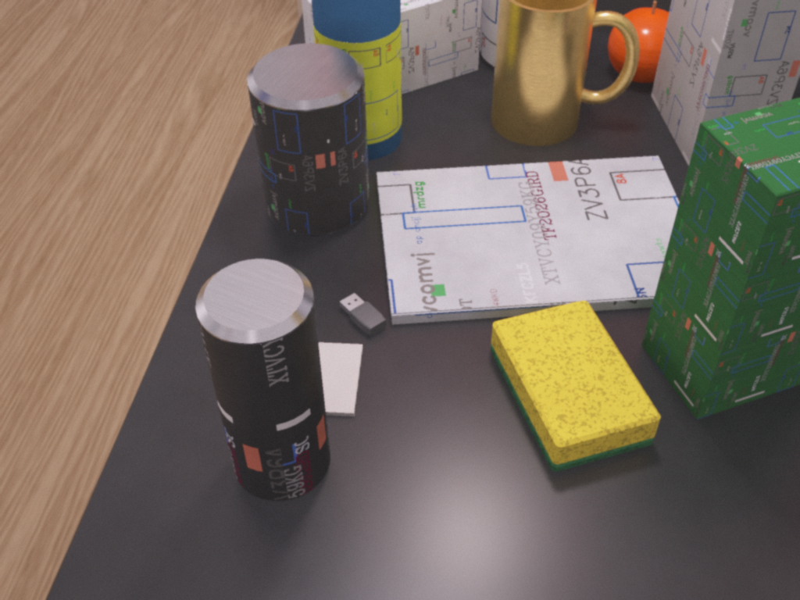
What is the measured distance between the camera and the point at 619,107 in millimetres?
754

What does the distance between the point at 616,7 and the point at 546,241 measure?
1.923 feet

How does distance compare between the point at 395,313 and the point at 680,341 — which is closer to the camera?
the point at 680,341

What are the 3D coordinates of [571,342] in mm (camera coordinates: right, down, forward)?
(99, 25, 545)

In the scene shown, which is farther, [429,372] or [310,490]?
[429,372]

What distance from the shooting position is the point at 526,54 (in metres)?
0.667

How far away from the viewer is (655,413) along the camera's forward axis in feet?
1.669

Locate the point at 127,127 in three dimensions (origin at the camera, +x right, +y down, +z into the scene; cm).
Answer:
(-59.3, -37.5, 204.9)

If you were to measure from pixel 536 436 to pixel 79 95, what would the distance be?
1880mm

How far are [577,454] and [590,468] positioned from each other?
15mm

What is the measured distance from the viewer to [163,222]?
183.0 centimetres

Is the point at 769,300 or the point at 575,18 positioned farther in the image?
the point at 575,18

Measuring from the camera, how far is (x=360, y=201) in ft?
2.120

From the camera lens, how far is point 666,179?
67.6 centimetres

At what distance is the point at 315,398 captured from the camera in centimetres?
45.9

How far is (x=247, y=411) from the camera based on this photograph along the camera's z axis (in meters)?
0.443

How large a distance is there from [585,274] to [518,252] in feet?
0.153

